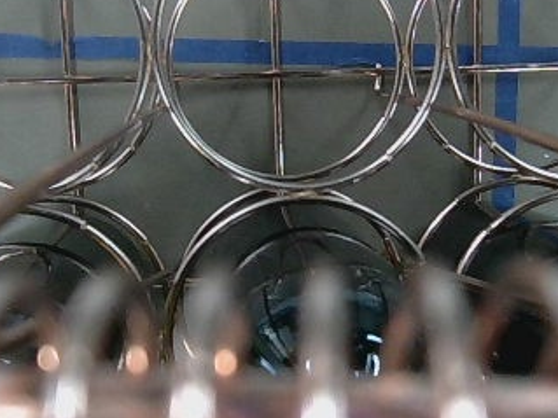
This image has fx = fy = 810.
Input: From where the camera sits, does the spot at (511, 368) lie nearer than the spot at (116, 34)?
(A) Yes
(B) No
Output: (A)
Input: I want to know how far the spot at (207, 383) is from the camera.
(A) 4.5 in
(B) 2.1 in
(C) 9.5 in
Output: (A)
Input: depth from camera for the spot at (214, 119)
(A) 13.7 in
(B) 6.9 in
(C) 1.8 in
(D) 3.5 in
Output: (A)
Input: Depth check: is the spot at (427, 389) in front of the spot at (557, 334) from the camera's point of view?
(A) No
(B) Yes
Output: (B)
Input: If I'm looking through this camera, how far away is the spot at (497, 308)?
(A) 3.9 in
(B) 1.3 in
(C) 2.3 in
(D) 6.7 in
Output: (D)
Input: Give an estimate of the distance between the spot at (511, 368) and the spot at (207, 383).
(A) 3.6 in
(B) 2.5 in
(C) 1.7 in
(D) 1.1 in
Output: (A)
Input: Straight-line distance, the spot at (427, 389) to the spot at (116, 34)?
(A) 16.1 in
(B) 10.6 in
Output: (B)
